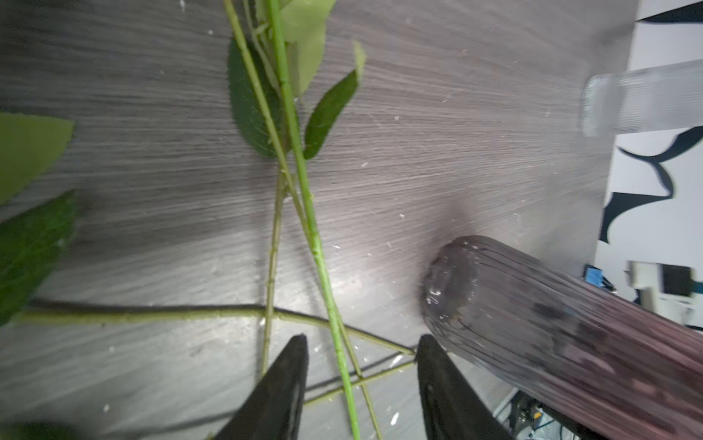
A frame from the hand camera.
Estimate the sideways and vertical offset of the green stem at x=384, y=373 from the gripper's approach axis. Move 23 millimeters to the right and 130 millimeters down.
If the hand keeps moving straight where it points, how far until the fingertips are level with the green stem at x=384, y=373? 72 millimeters along the approach axis.
